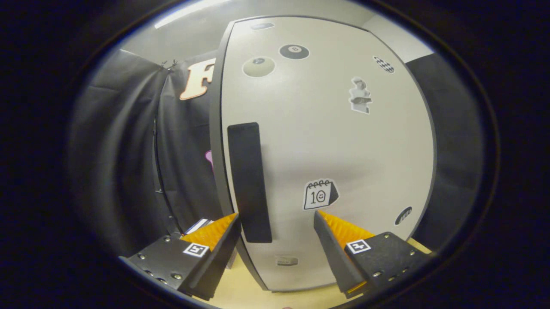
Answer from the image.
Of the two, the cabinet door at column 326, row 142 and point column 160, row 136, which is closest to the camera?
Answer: cabinet door at column 326, row 142
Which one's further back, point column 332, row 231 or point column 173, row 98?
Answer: point column 173, row 98
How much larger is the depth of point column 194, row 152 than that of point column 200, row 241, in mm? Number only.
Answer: 592
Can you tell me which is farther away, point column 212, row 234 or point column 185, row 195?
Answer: point column 185, row 195
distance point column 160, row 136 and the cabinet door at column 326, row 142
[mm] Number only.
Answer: 893
